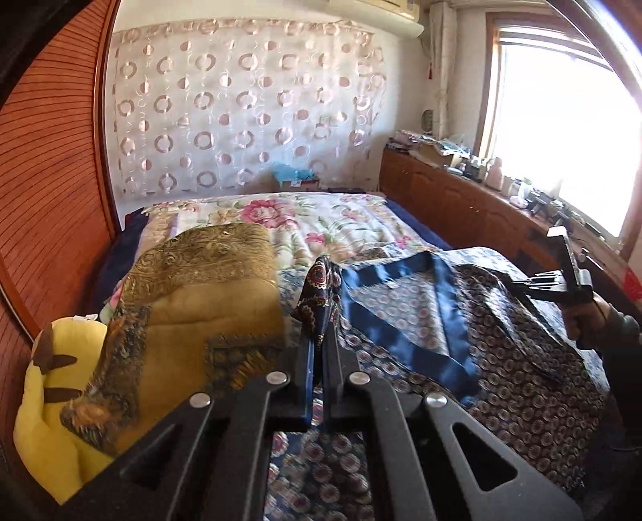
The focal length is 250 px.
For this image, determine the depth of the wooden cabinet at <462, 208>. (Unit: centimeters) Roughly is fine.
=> It's roughly 140 cm from the lens.
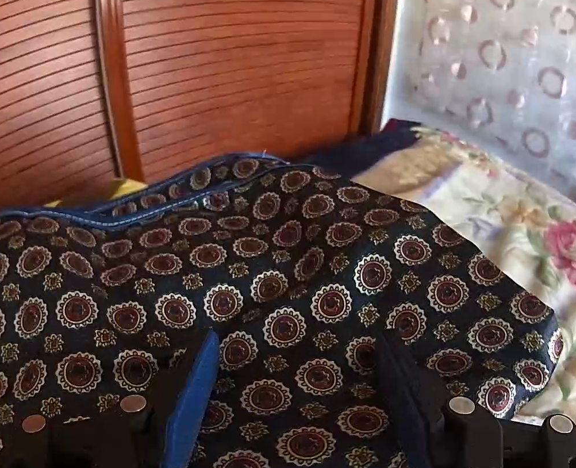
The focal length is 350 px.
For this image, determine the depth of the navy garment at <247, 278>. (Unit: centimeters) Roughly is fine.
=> It's roughly 13 cm from the lens.
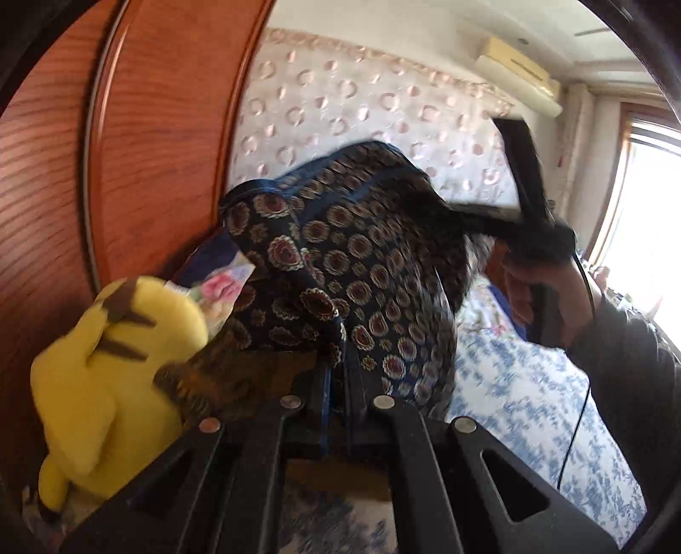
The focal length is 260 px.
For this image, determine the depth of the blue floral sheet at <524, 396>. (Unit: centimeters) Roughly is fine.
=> It's roughly 26 cm from the lens.
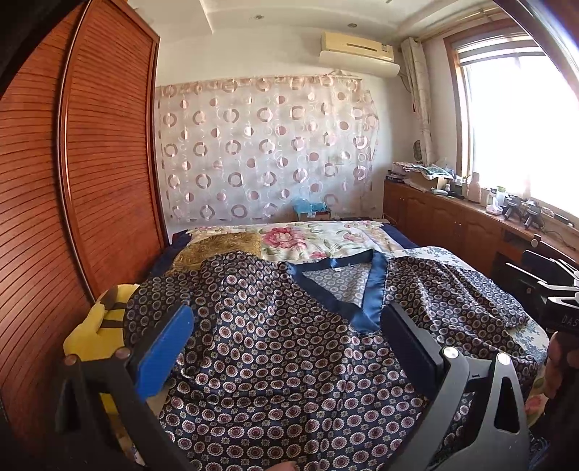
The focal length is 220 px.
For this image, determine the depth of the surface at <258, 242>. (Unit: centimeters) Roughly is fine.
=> It's roughly 48 cm from the lens.
